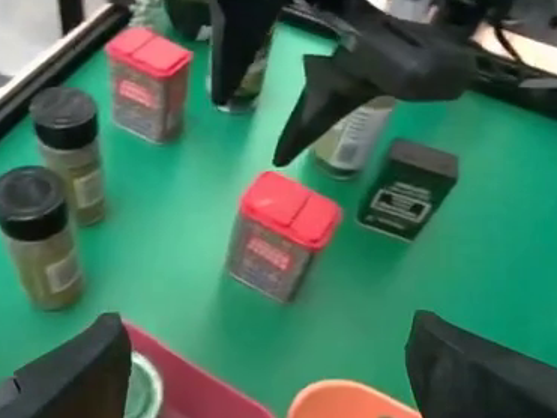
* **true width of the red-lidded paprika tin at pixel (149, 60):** 6.8 cm.
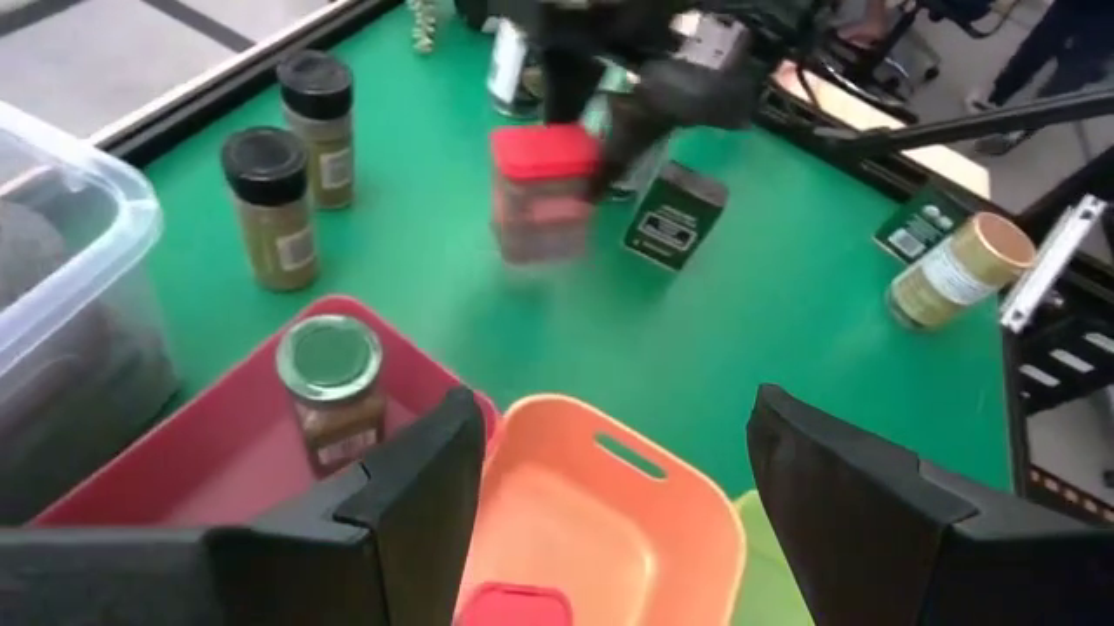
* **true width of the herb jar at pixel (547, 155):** 5.7 cm.
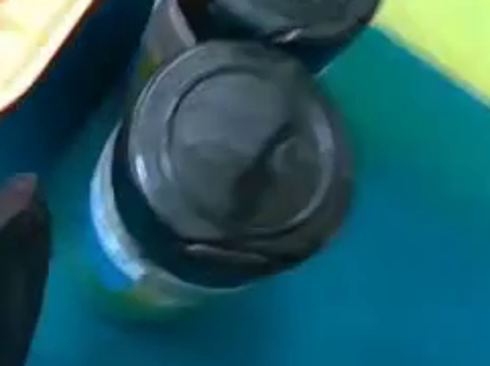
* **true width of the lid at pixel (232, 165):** 4.3 cm.
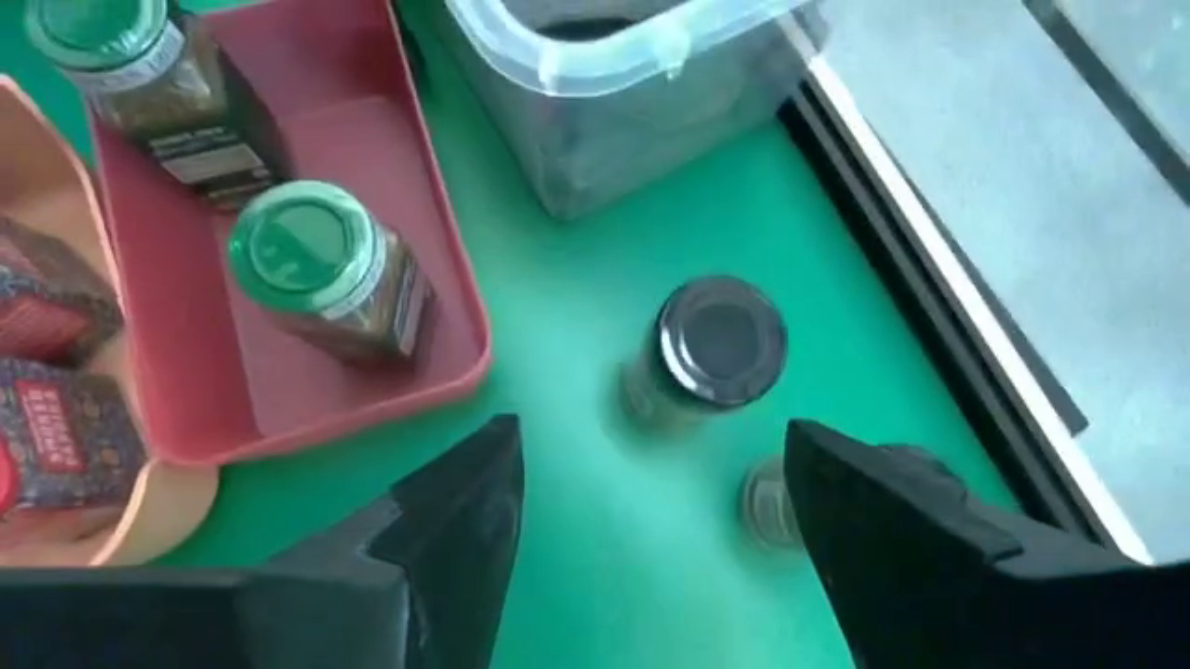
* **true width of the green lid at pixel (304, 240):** 4.4 cm.
